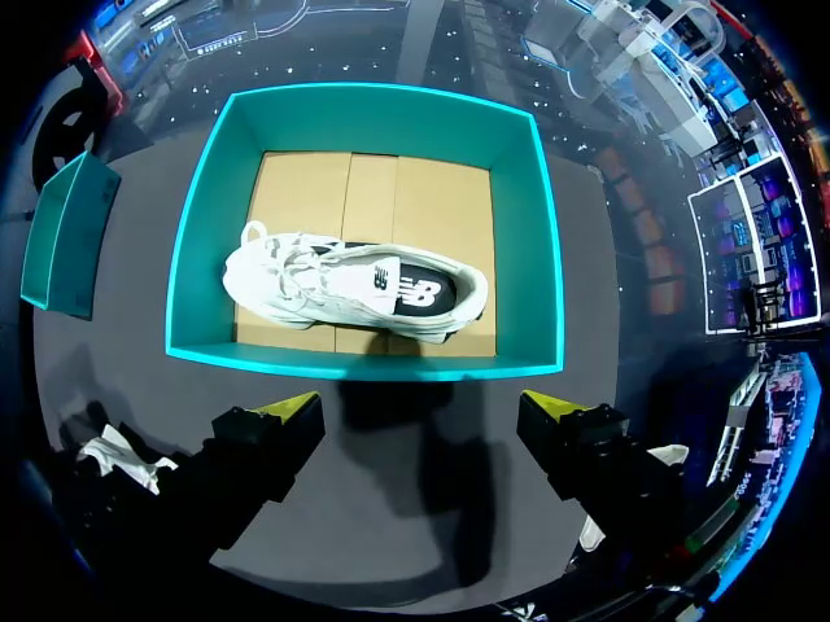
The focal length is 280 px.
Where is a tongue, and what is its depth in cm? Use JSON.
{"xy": [370, 284], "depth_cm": 24.5}
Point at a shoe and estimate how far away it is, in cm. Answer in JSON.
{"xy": [295, 279], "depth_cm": 23.8}
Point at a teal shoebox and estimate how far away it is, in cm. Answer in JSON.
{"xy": [391, 119], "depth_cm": 28.7}
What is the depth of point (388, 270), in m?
0.25
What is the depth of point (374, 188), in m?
0.35
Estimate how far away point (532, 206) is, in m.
0.28
